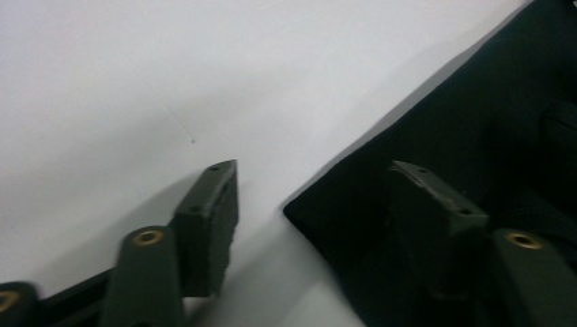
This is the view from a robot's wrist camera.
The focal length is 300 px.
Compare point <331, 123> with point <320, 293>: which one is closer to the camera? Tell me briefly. Point <320, 293> is the nearer one.
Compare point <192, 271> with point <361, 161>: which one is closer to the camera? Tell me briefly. Point <192, 271> is the nearer one.
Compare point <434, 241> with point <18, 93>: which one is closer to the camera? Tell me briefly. Point <434, 241> is the nearer one.
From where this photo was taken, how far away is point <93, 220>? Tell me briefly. It's 9.5 cm away.
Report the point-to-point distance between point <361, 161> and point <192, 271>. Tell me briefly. It comes to 7.3 cm.
